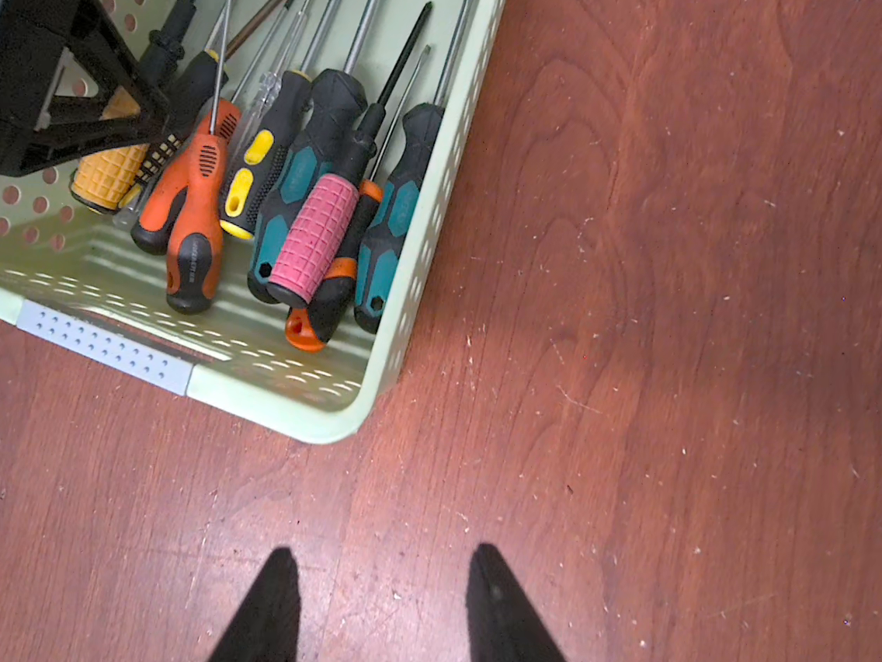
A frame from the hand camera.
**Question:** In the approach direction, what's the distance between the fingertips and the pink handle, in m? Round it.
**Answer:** 0.15

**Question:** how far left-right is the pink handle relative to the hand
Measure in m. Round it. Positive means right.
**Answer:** -0.04

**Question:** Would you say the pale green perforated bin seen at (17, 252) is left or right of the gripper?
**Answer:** left

